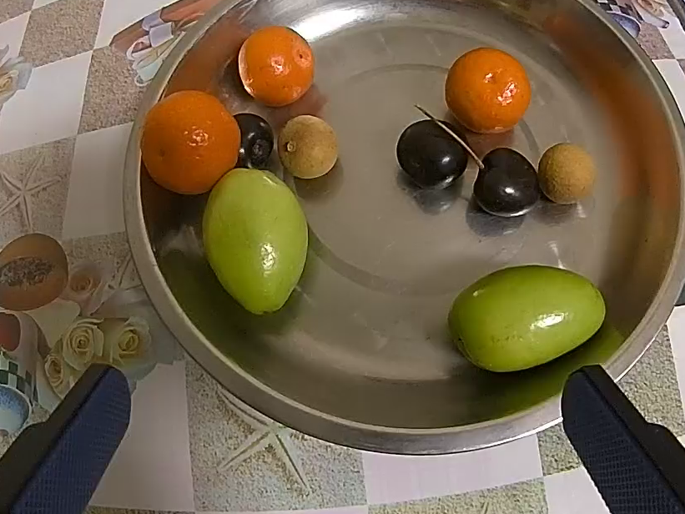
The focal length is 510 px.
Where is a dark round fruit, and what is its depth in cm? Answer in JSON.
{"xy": [509, 181], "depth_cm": 19.1}
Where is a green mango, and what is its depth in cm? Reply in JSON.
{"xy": [518, 317], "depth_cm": 15.8}
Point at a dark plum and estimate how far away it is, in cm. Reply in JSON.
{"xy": [259, 140], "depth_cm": 21.5}
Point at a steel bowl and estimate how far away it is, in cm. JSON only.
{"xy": [355, 362], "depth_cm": 18.9}
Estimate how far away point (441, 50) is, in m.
0.24
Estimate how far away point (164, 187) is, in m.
0.19
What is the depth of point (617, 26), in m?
0.20
